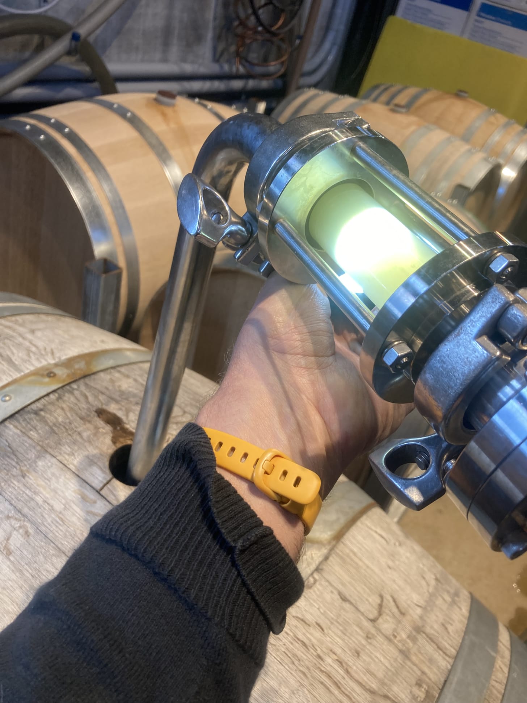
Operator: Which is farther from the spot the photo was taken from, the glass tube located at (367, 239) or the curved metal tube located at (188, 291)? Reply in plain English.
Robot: The curved metal tube is further away.
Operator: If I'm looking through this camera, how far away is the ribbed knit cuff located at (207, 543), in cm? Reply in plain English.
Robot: I'd estimate 40.8 cm.
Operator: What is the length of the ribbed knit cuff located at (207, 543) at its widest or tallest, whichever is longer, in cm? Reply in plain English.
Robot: 11.4 cm or so.
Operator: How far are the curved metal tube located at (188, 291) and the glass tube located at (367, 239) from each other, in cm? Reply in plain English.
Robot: About 15.2 cm apart.
